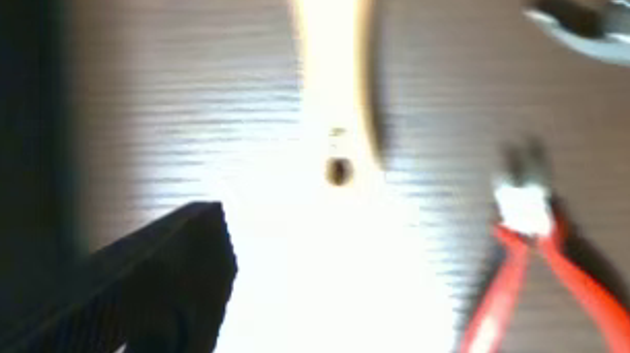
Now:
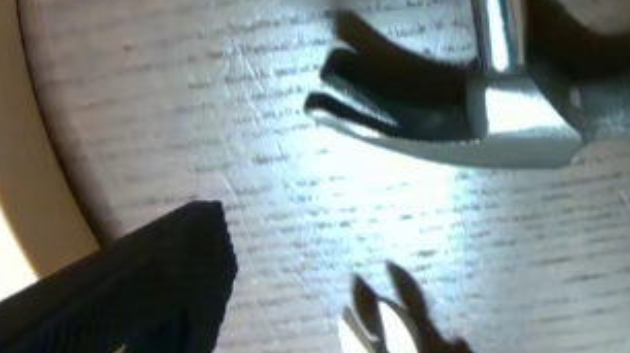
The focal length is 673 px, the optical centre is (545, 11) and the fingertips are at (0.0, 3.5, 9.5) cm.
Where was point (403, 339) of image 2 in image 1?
[534, 179]
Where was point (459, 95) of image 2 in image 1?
[597, 20]
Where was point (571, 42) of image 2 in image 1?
out of view
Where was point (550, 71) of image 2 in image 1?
out of view
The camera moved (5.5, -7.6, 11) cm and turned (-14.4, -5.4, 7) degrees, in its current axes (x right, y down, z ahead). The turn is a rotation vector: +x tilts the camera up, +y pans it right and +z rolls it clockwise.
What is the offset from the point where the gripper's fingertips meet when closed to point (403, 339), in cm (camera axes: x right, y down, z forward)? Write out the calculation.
In image 1: (534, 179)
Lens distortion: small
With the camera's turn undone = (534, 179) rotated by (14.4, 5.4, -7) degrees = (607, 3)
Shift in y = 3 - 339 = -336 px
Pixels from centre = 3 - 11 = -8 px
Depth = (focal length * move down - pixels from centre * move ahead) / shift = (673 * (-7.6) - (-8) * 11) / (-336) = (-5114.8 - (-88)) / (-336) = -5026.8 / (-336) = 15.0 cm
Right of the camera = (x - centre x) * depth / focal length = (403 - 545) * 15.0 / 673 = -3.2 cm
Down from the camera = (y - centre y) * depth / focal length = (339 - 11) * 15.0 / 673 = 7.3 cm
Offset = (right, down, depth) - fingertips = (-3.2, 7.3, 15.0) - (0.0, 3.5, 9.5) = (-3.2, 3.8, 5.5) cm
Would the fingertips close on that exact spot? no
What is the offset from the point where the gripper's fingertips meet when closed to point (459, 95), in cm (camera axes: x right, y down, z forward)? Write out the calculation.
In image 1: (597, 20)
Lens distortion: small
With the camera's turn undone = (597, 20) rotated by (14.4, 5.4, -7) degrees = (654, -164)
Shift in y = -164 - 95 = -259 px
Pixels from centre = -164 - 11 = -175 px
Depth = (focal length * move down - pixels from centre * move ahead) / shift = (673 * (-7.6) - (-175) * 11) / (-259) = (-5114.8 - (-1925)) / (-259) = -3189.8 / (-259) = 12.3 cm
Right of the camera = (x - centre x) * depth / focal length = (459 - 545) * 12.3 / 673 = -1.6 cm
Down from the camera = (y - centre y) * depth / focal length = (95 - 11) * 12.3 / 673 = 1.5 cm
Offset = (right, down, depth) - fingertips = (-1.6, 1.5, 12.3) - (0.0, 3.5, 9.5) = (-1.6, -2.0, 2.8) cm
Would the fingertips close on that exact spot? no
